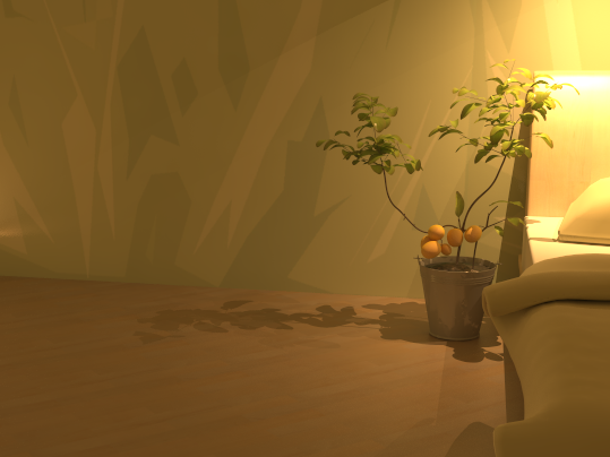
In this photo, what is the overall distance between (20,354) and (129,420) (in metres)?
0.73

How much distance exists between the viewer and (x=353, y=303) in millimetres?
3976

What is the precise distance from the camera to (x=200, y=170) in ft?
13.5

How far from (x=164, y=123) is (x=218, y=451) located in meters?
1.91

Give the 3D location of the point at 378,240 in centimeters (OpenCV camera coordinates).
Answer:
(29, 5, 405)

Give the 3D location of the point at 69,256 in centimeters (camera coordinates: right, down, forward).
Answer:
(-102, 12, 430)

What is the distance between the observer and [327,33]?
3.94 metres

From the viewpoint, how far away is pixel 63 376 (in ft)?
10.1

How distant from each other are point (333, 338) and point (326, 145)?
2.20 feet

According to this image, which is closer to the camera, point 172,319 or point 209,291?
point 172,319

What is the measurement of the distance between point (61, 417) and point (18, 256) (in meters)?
1.77

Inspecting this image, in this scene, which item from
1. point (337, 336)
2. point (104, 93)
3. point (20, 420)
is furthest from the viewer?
point (104, 93)

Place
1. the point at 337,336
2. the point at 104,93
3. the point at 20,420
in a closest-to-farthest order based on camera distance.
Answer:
the point at 20,420, the point at 337,336, the point at 104,93

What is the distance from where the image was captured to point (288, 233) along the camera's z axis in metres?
4.11

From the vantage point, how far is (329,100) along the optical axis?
398cm

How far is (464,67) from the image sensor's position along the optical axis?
3.88m

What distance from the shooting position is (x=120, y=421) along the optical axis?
2.71 m

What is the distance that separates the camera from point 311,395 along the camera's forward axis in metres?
2.95

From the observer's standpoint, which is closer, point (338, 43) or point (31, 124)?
point (338, 43)

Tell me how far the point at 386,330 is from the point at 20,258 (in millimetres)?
1720

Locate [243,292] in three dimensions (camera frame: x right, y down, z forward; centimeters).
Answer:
(-25, 26, 413)

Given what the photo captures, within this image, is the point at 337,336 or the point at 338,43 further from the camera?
the point at 338,43

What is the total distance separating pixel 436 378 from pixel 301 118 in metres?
1.33
